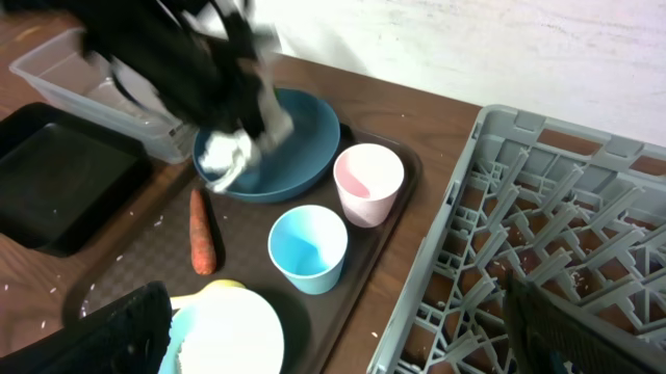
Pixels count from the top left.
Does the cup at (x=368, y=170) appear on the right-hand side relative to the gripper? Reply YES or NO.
YES
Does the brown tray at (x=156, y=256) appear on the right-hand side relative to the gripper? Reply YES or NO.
NO
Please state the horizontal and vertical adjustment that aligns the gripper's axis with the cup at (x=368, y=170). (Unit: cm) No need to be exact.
right: 4 cm, down: 8 cm
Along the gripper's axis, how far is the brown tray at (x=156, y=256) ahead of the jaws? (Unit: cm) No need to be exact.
around 27 cm
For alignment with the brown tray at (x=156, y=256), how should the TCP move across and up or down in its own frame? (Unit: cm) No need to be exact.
left: 22 cm, down: 18 cm
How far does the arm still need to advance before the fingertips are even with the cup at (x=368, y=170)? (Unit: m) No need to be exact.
around 0.30 m
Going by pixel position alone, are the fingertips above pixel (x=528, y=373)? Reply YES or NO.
YES
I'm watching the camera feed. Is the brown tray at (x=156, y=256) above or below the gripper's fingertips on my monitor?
above
